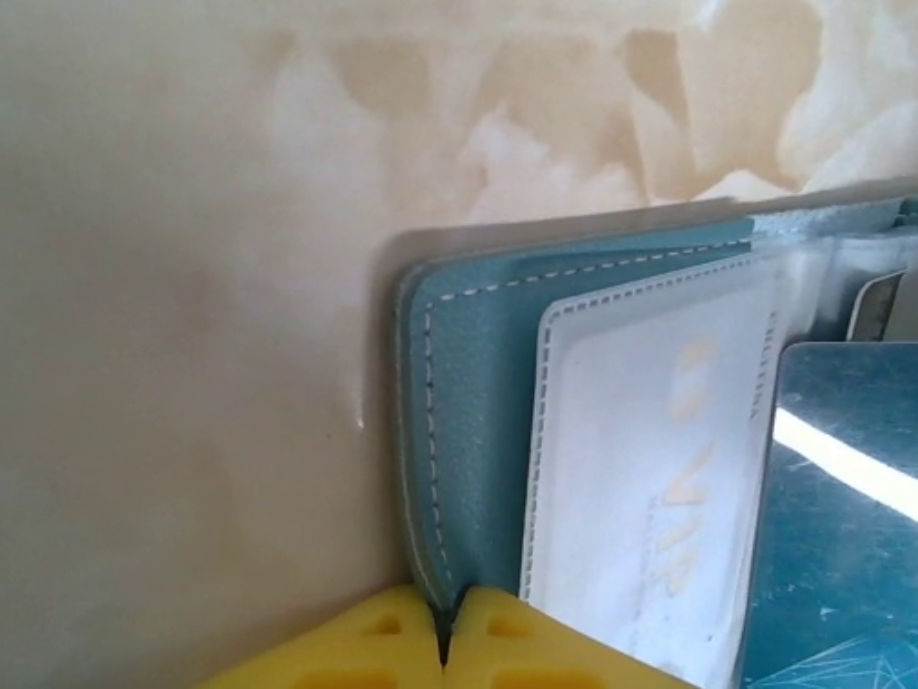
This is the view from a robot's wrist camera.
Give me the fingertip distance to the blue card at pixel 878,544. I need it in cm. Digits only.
7.9
